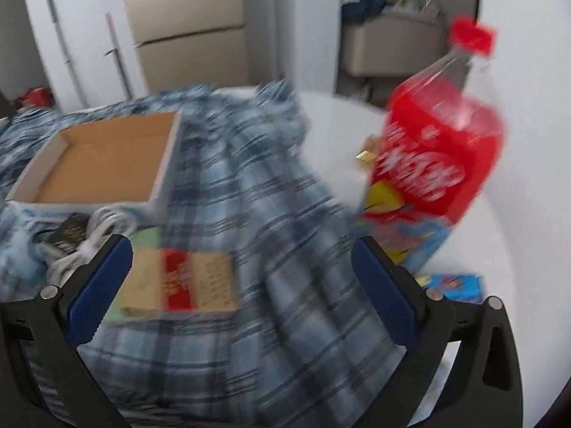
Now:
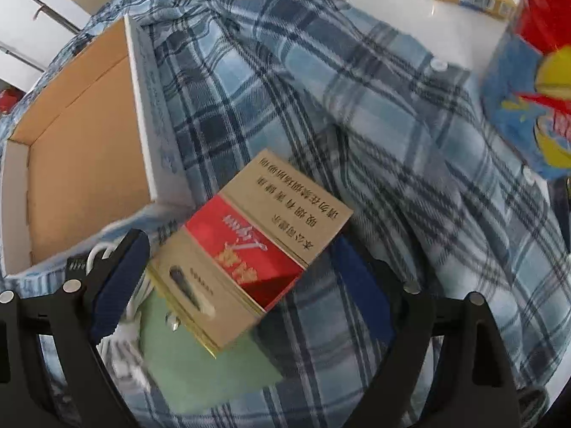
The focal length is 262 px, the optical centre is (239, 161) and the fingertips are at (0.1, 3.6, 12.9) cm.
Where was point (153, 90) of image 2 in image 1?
[172, 162]
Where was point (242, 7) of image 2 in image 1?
[236, 141]
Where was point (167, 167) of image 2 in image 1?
[162, 196]
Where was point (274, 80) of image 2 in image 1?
[235, 183]
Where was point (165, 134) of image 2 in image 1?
[167, 186]
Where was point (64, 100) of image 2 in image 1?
[112, 135]
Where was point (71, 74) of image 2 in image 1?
[124, 123]
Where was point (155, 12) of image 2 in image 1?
[194, 119]
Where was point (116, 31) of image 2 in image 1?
[166, 117]
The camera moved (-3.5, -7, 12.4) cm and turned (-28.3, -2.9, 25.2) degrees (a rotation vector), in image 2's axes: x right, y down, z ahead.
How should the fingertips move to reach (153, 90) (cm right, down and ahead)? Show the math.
In image 1: (172, 162)
Lens distortion: too large to triangulate
Depth by eye ≈ 17.9 cm
Right of the camera ≈ -6.3 cm
Down from the camera ≈ -5.2 cm
Offset = (right, down, depth) - fingertips = (-6.3, -5.2, 17.9) - (0.1, 3.6, 12.9) = (-6.4, -8.8, 5.0) cm
Would closing now pinch that exact spot? no
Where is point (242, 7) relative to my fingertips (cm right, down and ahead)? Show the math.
In image 1: (236, 141)
Lens distortion: significant, but it mostly cancels in the depth
Corrected for the turn = (236, 141) rotated by (28.3, 2.9, -25.2) degrees = (208, -1)
Parallax in x = 208 - 242 = -34 px
Pixels from centre = 208 - 239 = -31 px
Depth = (focal length * move right - pixels from centre * move ahead) / parallax = (262 * (-3.5) - (-31) * 12.4) / (-34) = (-917 - (-384.4)) / (-34) = -532.6 / (-34) = 15.7 cm
Right of the camera ≈ 0.2 cm
Down from the camera ≈ -10.6 cm
Offset = (right, down, depth) - fingertips = (0.2, -10.6, 15.7) - (0.1, 3.6, 12.9) = (0.1, -14.2, 2.8) cm
Would closing now pinch that exact spot? no
